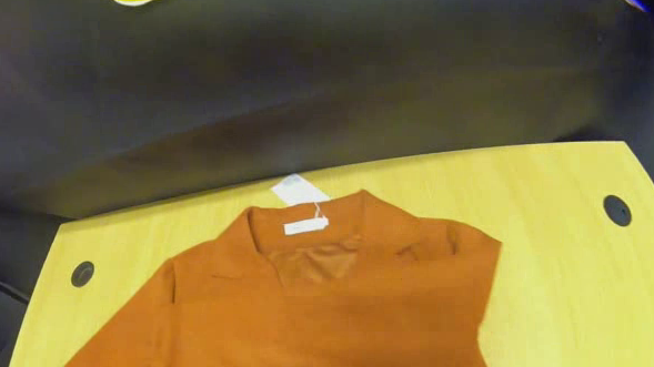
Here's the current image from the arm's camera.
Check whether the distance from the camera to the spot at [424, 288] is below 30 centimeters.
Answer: Nope.
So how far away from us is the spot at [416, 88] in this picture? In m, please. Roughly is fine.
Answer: 0.39
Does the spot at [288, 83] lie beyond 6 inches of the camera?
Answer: Yep.
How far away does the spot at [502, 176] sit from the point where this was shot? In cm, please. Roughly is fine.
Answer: 49
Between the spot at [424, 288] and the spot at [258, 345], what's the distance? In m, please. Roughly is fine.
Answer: 0.20
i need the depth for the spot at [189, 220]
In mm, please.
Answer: 533
